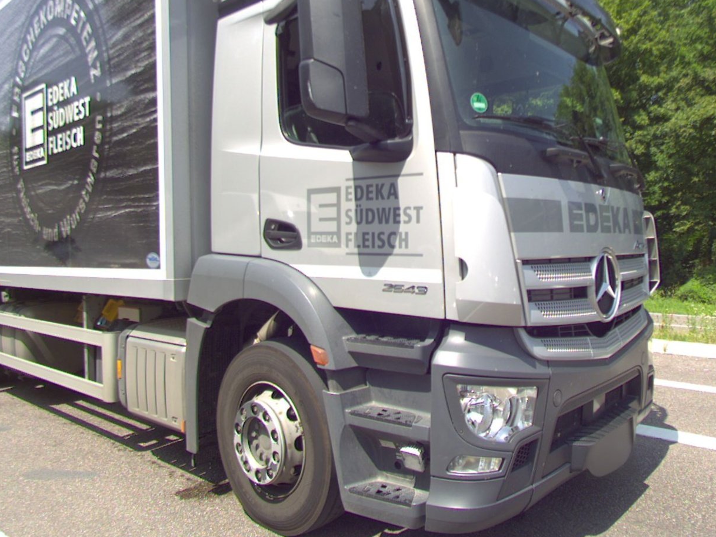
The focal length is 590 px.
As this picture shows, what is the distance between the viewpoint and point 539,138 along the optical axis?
8.17 feet

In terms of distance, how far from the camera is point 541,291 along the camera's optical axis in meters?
2.42

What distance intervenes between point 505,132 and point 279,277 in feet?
4.11

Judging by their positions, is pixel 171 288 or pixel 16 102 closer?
pixel 171 288

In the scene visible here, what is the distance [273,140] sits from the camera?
121 inches

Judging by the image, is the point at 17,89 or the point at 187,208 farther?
the point at 17,89

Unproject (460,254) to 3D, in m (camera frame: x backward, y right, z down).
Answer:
(-2.38, 0.42, -0.05)

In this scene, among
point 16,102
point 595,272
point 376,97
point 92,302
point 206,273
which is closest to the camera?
point 595,272

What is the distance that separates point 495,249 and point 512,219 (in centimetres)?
14

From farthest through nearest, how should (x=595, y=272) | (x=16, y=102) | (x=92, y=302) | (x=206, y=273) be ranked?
(x=92, y=302)
(x=16, y=102)
(x=206, y=273)
(x=595, y=272)

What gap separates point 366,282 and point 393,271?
39 cm

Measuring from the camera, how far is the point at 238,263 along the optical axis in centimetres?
312

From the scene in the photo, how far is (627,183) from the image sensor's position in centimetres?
316

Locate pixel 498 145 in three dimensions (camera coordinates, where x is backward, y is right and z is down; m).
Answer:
(-2.39, 0.59, -0.50)

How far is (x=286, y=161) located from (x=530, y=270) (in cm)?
133

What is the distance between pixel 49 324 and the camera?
19.2 ft

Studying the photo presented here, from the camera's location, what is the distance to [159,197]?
359cm

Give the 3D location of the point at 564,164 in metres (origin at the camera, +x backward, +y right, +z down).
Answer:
(-2.54, 0.93, -0.45)

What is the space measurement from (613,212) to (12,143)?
4891 millimetres

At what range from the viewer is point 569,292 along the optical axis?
2.56 m

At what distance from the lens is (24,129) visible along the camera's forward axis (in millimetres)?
5033

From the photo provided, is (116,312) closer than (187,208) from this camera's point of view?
No

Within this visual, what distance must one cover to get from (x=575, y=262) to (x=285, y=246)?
141 centimetres
